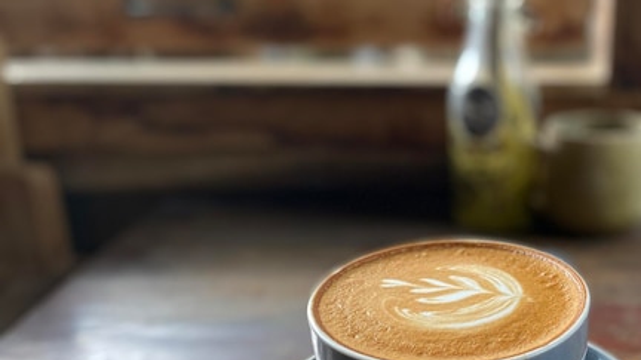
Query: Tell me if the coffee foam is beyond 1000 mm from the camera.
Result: No
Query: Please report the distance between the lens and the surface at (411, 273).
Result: 518 mm
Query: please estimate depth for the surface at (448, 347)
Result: 461 mm
